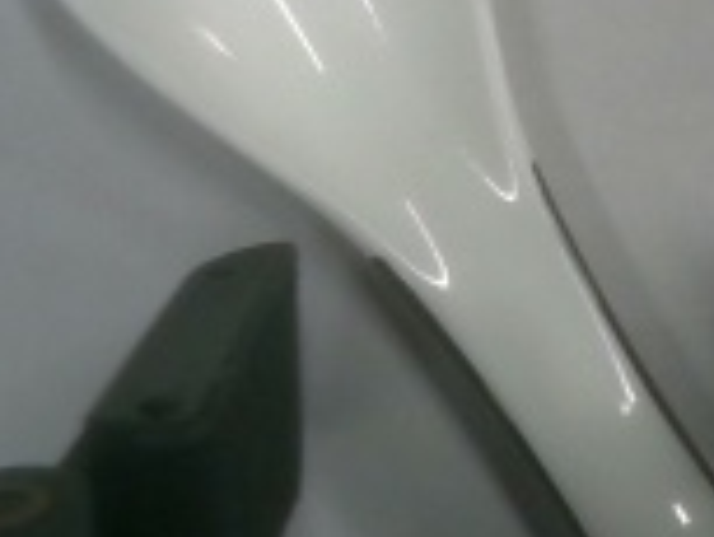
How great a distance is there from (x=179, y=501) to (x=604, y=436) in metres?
0.06

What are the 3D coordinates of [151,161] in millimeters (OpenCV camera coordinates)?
(-22, -12, 115)

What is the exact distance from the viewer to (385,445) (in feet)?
0.38

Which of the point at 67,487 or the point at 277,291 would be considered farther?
the point at 277,291

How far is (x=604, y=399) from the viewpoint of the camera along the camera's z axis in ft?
0.35

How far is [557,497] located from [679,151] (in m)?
0.04

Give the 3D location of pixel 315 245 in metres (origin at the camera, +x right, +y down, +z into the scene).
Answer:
(-0.004, -0.003, 0.115)

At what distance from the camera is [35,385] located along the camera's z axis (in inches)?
4.59

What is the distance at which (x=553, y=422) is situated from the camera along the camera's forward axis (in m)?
0.11

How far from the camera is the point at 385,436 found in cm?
11.5

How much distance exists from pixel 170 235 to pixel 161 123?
1.2 cm

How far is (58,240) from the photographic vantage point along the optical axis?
0.380 feet

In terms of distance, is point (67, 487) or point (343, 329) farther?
point (343, 329)

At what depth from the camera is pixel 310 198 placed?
10.8 centimetres

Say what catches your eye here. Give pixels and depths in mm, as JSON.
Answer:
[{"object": "spoon", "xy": [581, 366], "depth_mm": 108}]

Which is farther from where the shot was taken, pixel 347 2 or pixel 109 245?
pixel 109 245

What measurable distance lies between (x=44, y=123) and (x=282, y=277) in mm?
41

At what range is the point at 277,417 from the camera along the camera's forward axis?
86 millimetres
